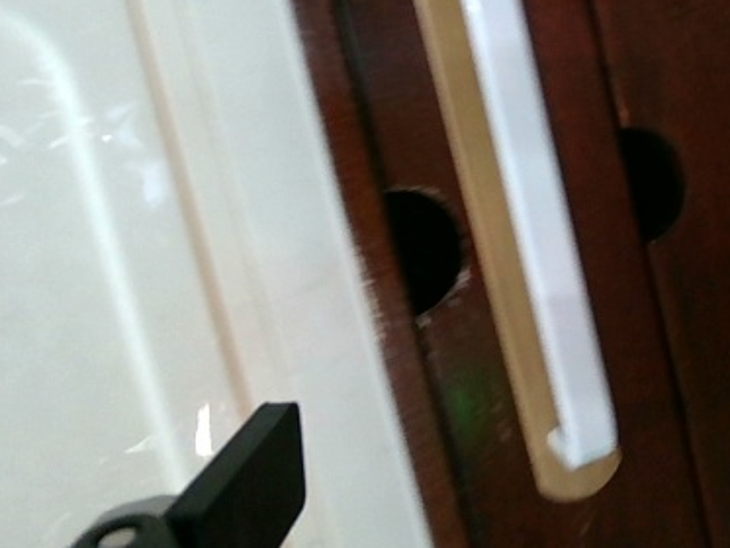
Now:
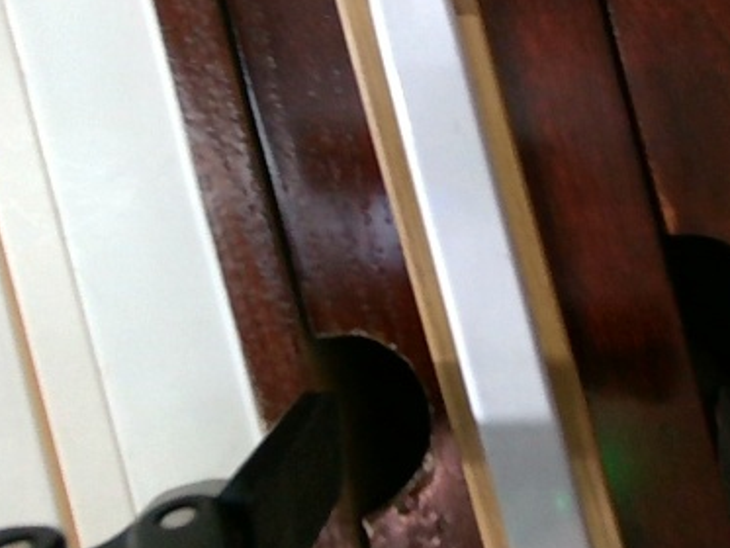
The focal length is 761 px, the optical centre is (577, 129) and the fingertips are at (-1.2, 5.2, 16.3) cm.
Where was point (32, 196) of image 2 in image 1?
[192, 85]
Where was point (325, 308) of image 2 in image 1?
[395, 170]
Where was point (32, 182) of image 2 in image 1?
[192, 76]
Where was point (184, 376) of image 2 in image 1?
[298, 214]
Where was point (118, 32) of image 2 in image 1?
out of view
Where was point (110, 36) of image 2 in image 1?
out of view
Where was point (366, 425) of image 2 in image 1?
[421, 251]
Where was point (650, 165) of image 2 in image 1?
[612, 80]
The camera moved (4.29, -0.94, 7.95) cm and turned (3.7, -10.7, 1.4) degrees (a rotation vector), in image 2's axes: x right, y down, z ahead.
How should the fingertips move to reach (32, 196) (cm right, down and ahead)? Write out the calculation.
Match in image 1: (192, 85)
Lens distortion: small
With the camera's turn undone = (192, 85) rotated by (-3.7, 10.7, -1.4) degrees = (357, 143)
Shift in x = 357 - 32 = 325 px
Pixels from centre = 357 - 577 = -220 px
Depth = (focal length * move right - pixels from centre * move ahead) / shift = (761 * 4.29 - (-220) * 7.95) / 325 = (3264.69 - (-1749)) / 325 = 5013.69 / 325 = 15.4 cm
Right of the camera = (x - centre x) * depth / focal length = (32 - 577) * 15.4 / 761 = -11.0 cm
Down from the camera = (y - centre y) * depth / focal length = (196 - 129) * 15.4 / 761 = 1.4 cm
From the fingertips = (right, down, depth) - fingertips = (-11.0, 1.4, 15.4) - (-1.2, 5.2, 16.3) = (-9.8, -3.8, -0.9) cm
Would closing now pinch that exact spot? no
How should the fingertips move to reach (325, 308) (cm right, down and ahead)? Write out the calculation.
Match in image 1: (395, 170)
Lens distortion: small
With the camera's turn undone = (395, 170) rotated by (-3.7, 10.7, -1.4) degrees = (541, 221)
Shift in x = 541 - 325 = 216 px
Pixels from centre = 541 - 577 = -36 px
Depth = (focal length * move right - pixels from centre * move ahead) / shift = (761 * 4.29 - (-36) * 7.95) / 216 = (3264.69 - (-286.2)) / 216 = 3550.89 / 216 = 16.4 cm
Right of the camera = (x - centre x) * depth / focal length = (325 - 577) * 16.4 / 761 = -5.4 cm
Down from the camera = (y - centre y) * depth / focal length = (308 - 129) * 16.4 / 761 = 3.9 cm
From the fingertips = (right, down, depth) - fingertips = (-5.4, 3.9, 16.4) - (-1.2, 5.2, 16.3) = (-4.2, -1.3, 0.1) cm
Would closing now pinch that exact spot? maybe
